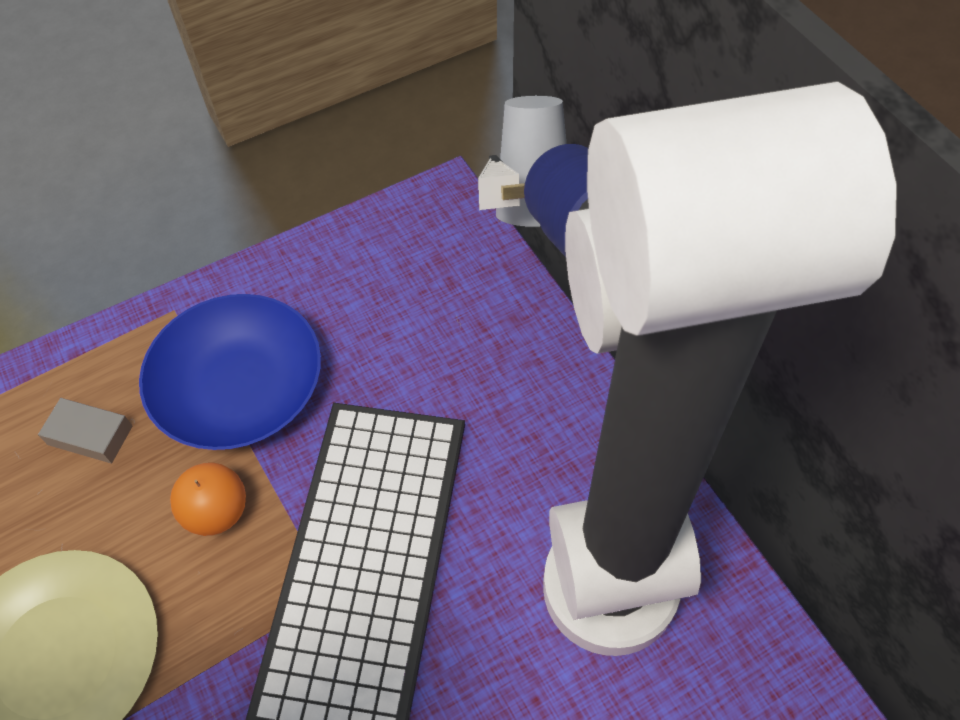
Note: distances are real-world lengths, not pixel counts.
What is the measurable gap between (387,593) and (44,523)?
330 mm

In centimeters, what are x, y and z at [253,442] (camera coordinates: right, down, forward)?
(-20.8, 7.6, 84.6)

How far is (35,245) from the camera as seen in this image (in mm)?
2082

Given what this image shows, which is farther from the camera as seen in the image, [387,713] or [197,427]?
[197,427]

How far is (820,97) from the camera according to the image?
0.355 metres

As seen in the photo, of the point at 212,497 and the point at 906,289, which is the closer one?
the point at 906,289

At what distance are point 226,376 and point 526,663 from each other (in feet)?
1.327

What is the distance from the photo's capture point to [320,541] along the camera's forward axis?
81.8 cm

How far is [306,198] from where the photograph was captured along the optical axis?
2.139 meters

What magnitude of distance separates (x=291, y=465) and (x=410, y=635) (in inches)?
8.07

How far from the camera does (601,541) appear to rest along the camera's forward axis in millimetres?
640

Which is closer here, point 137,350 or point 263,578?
point 263,578

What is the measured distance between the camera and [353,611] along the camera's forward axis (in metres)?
0.785

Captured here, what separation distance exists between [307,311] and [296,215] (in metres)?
1.207

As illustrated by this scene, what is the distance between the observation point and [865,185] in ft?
1.111

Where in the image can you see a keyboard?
[361, 570]

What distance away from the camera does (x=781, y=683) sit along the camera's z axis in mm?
762

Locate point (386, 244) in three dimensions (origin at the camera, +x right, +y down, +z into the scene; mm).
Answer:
(-102, -127, 1008)
